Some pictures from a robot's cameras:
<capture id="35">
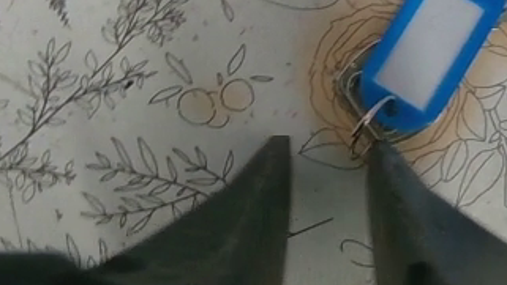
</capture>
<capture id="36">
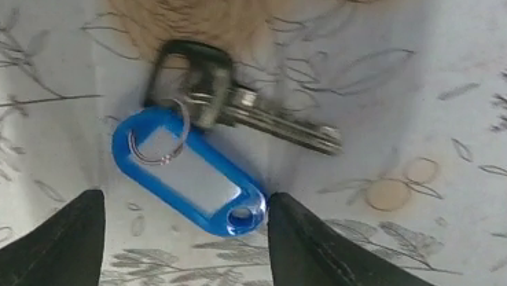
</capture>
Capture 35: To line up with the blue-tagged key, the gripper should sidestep right.
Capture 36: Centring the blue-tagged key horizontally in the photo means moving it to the right.
